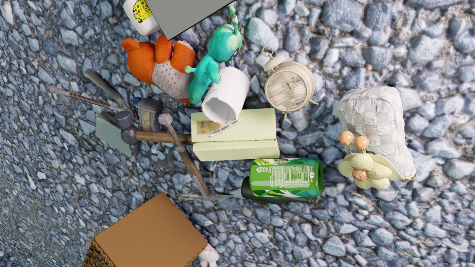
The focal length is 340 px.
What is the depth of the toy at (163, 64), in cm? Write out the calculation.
Opposite edges: (127, 62), (194, 62)
Actual size ~ 14.7 cm
Size in the image = 194 - 127 = 67 px
Distance from the camera = focal length * actual size / size in the image = 340 * 14.7 / 67 = 74.6 cm
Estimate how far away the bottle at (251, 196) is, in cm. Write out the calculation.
Opposite edges: (242, 181), (315, 203)
Actual size ~ 17.6 cm
Size in the image = sqrt((315 - 242)**2 + (203 - 181)**2) = 76 px
Distance from the camera = focal length * actual size / size in the image = 340 * 17.6 / 76 = 78.7 cm
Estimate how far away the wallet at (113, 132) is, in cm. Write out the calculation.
Opposite edges: (98, 114), (136, 155)
Actual size ~ 16.0 cm
Size in the image = sqrt((136 - 98)**2 + (155 - 114)**2) = 56 px
Distance from the camera = focal length * actual size / size in the image = 340 * 16.0 / 56 = 97.1 cm
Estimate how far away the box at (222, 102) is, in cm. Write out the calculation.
Opposite edges: (230, 66), (211, 137)
Actual size ~ 14.6 cm
Size in the image = sqrt((230 - 211)**2 + (137 - 66)**2) = 73 px
Distance from the camera = focal length * actual size / size in the image = 340 * 14.6 / 73 = 68.0 cm
